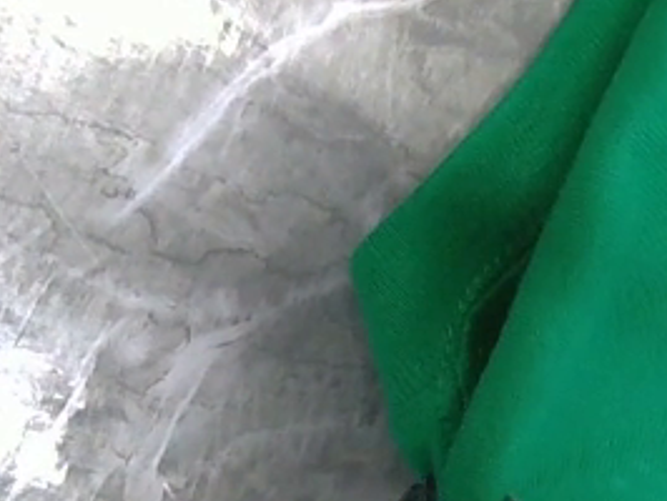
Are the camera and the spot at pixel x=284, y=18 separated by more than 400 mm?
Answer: Nope.
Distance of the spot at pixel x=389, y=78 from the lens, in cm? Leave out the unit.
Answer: 14.7
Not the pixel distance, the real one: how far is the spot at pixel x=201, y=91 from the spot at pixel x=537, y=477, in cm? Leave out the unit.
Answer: 7.6
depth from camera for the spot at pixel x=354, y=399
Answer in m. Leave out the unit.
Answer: 0.151
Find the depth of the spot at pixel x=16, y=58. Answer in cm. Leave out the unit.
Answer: 13.9
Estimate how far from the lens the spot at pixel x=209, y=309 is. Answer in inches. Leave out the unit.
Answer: 5.8
